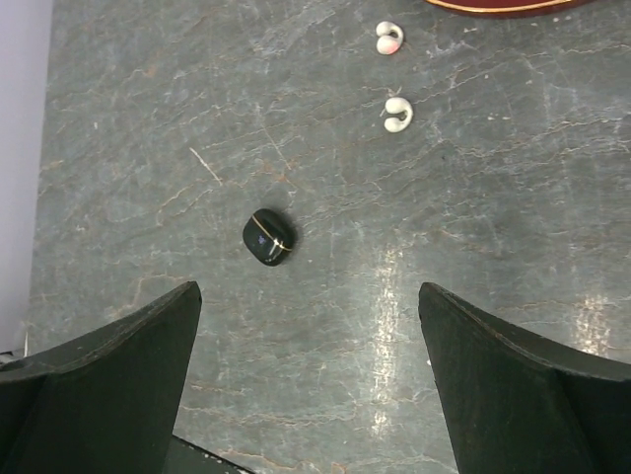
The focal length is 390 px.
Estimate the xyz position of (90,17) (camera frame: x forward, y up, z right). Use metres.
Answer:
(0.564, 0.326, -0.331)

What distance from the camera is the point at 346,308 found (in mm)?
342

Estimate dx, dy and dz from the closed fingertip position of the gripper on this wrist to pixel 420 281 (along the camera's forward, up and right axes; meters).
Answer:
(0.162, -0.015, 0.088)

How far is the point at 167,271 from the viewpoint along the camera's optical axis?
0.46 m

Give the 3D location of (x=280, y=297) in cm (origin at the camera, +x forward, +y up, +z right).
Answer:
(37.7, -5.8, -3.2)

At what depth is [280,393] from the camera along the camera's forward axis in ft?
1.22

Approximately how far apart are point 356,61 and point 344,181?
109 millimetres

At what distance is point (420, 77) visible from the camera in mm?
318

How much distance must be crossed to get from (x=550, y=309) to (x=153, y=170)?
44.2 cm

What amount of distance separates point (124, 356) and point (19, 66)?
2.574 ft

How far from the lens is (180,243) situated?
17.65 inches

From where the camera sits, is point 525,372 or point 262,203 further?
point 262,203

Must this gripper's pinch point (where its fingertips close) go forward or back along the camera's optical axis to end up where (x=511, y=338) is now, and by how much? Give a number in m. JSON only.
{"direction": "back", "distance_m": 0.059}

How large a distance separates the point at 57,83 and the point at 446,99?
0.60m

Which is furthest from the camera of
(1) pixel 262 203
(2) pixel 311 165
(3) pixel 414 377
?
(1) pixel 262 203

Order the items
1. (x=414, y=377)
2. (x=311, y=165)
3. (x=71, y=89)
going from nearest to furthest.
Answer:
1. (x=414, y=377)
2. (x=311, y=165)
3. (x=71, y=89)

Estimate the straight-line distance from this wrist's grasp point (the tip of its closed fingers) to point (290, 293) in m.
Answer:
0.23

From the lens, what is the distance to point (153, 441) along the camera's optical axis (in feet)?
0.34

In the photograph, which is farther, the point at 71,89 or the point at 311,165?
the point at 71,89

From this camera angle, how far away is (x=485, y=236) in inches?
11.35

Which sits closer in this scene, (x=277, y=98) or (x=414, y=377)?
(x=414, y=377)

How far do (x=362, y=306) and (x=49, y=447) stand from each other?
11.20 inches

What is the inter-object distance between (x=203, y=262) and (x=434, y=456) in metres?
0.29

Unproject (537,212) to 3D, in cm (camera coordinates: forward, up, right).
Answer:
(27.2, 1.8, 15.9)

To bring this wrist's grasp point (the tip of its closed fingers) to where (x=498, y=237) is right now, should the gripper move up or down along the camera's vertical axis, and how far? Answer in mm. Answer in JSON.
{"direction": "up", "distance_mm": 21}

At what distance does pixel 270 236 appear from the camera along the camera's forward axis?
357 mm

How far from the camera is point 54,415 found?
65mm
